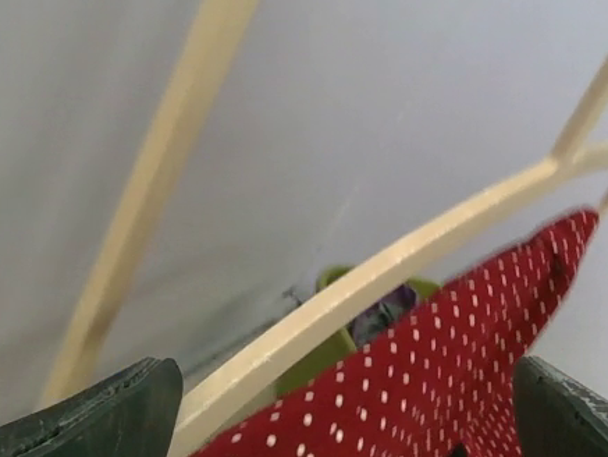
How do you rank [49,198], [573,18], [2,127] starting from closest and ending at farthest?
[2,127], [49,198], [573,18]

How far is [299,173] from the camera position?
2.265ft

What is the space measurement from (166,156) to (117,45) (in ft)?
0.193

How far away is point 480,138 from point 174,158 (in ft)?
1.958

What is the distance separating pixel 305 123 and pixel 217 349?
1.182 ft

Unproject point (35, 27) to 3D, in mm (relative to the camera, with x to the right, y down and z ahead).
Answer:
(-112, -84, 273)

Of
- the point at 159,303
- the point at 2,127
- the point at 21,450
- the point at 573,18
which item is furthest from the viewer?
the point at 573,18

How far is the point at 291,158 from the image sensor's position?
2.109ft

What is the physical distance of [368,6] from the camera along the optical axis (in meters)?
0.550

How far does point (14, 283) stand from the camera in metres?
0.382

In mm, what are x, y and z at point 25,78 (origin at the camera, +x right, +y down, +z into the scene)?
(-123, -66, 288)

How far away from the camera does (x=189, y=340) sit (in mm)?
740

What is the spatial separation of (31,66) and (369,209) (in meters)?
0.667

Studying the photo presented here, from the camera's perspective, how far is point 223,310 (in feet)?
2.489

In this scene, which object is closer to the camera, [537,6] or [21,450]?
[21,450]

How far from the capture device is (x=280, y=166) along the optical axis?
2.068ft

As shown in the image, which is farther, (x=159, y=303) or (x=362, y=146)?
(x=362, y=146)

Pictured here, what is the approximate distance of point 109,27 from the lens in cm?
30.0

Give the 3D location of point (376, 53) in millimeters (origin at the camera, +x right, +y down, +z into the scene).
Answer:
(78, -183, 637)

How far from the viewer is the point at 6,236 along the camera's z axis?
0.346 m

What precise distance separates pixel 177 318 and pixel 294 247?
0.229 m

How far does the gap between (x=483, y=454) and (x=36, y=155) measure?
1.358 feet

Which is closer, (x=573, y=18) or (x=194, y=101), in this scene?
(x=194, y=101)
